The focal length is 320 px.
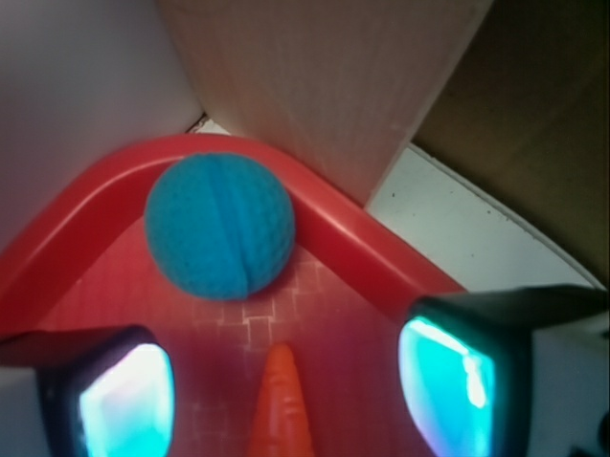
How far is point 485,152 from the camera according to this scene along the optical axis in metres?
0.11

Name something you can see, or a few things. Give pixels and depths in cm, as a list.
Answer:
- blue ball (219, 226): 6.7 cm

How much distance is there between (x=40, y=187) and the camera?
8.8 centimetres

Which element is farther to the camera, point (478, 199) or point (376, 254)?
point (478, 199)

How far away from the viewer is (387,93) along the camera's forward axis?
56 millimetres

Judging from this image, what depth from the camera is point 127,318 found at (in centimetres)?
9.8

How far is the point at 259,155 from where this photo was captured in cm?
9.9

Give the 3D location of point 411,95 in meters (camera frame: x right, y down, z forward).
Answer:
(0.018, -0.022, 0.053)

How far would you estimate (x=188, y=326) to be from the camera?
3.85 inches

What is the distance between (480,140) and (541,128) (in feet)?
0.07

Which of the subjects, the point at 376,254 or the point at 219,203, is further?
the point at 376,254

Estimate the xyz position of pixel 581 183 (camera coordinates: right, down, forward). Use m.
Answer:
(0.083, -0.014, 0.091)

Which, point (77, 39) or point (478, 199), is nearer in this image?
point (77, 39)

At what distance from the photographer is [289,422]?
76mm

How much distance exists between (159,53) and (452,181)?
4.44 inches

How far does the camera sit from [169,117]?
0.11 meters

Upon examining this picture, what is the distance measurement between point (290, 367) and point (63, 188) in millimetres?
90

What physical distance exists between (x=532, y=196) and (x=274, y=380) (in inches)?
4.09
